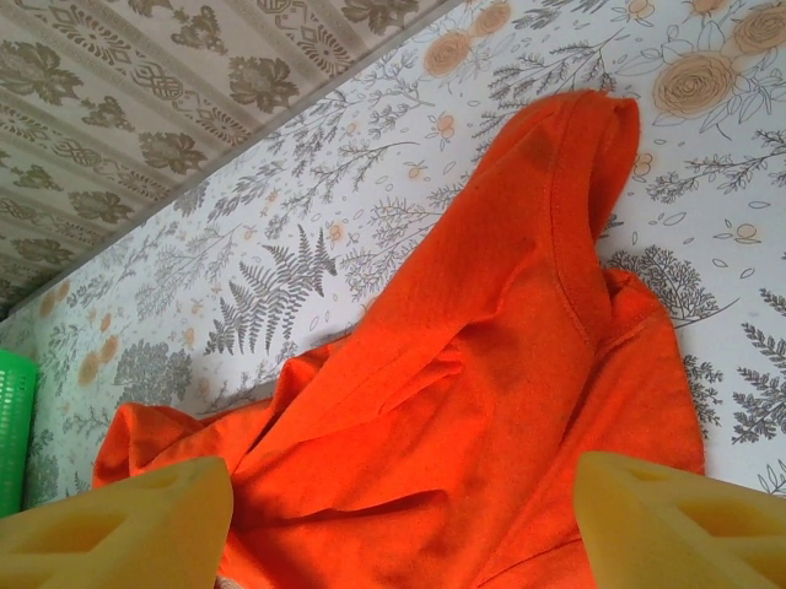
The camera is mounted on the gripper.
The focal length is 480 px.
lateral move to align with the orange cloth at pixel column 408, row 459: right 0.7 cm
the orange cloth at pixel column 408, row 459 distance along gripper axis: 14.1 cm
